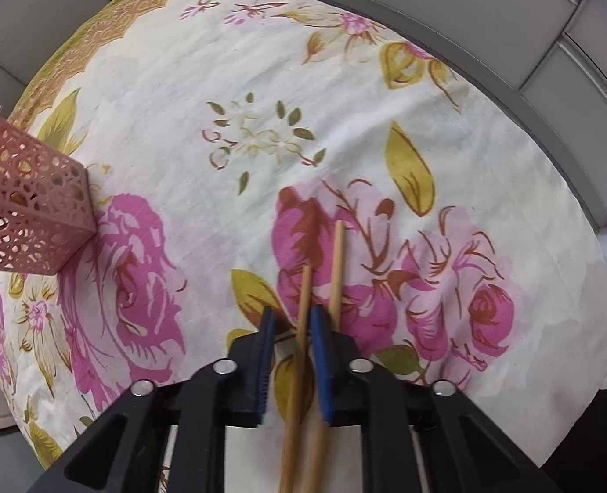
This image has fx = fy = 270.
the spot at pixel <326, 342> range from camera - 93 millimetres
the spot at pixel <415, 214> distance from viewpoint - 129 millimetres
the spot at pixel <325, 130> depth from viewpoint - 141 millimetres
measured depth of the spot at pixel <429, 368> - 115 millimetres
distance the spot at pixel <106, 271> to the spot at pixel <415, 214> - 189 millimetres
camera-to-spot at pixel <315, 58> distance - 152 millimetres
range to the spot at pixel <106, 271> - 144 millimetres
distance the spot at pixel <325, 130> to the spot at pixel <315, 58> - 64 millimetres
